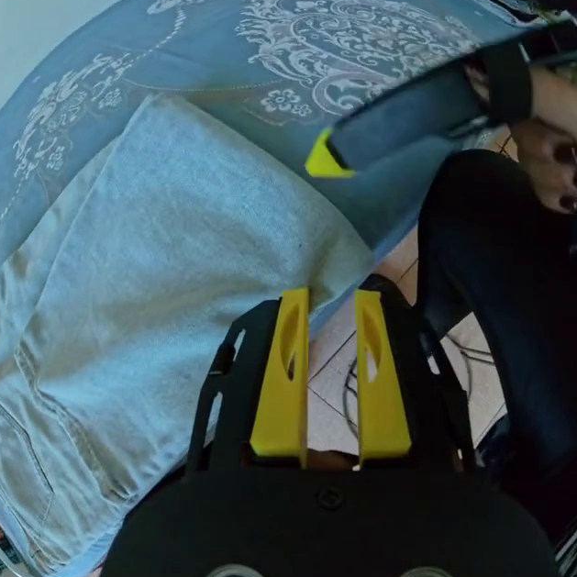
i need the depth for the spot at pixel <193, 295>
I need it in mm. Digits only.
356
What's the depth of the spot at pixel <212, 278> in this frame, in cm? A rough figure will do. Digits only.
36
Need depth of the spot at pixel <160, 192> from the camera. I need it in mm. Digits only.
383
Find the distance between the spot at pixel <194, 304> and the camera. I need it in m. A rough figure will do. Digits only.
0.35
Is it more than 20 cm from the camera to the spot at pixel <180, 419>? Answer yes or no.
yes
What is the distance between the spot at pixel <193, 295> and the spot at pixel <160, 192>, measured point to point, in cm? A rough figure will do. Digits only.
18
